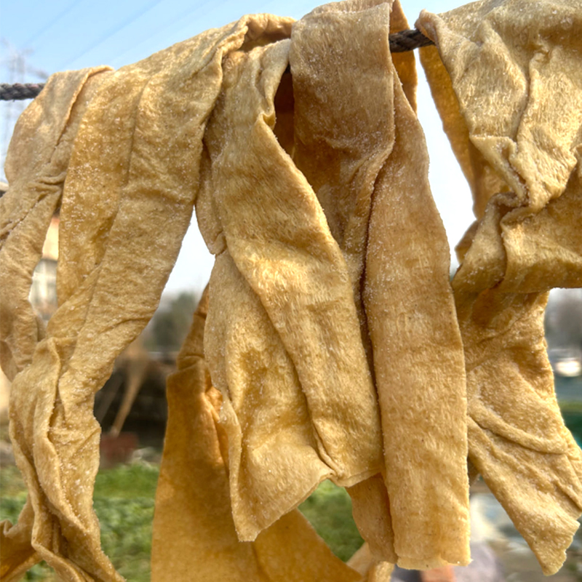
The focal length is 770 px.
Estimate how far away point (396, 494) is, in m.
0.406
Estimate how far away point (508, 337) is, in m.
0.428
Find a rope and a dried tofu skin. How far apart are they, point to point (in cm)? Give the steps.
Rope: pixel (408, 41), depth ≈ 44.3 cm
Dried tofu skin: pixel (280, 309), depth ≈ 41.2 cm
Gap in the image plane ≈ 17.0 cm
Depth gap = 44.3 - 41.2 = 3.1 cm
Distance = √(gap in the image plane² + depth gap²) = √(17.0² + 3.1²) = 17.3 cm
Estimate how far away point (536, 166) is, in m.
0.384
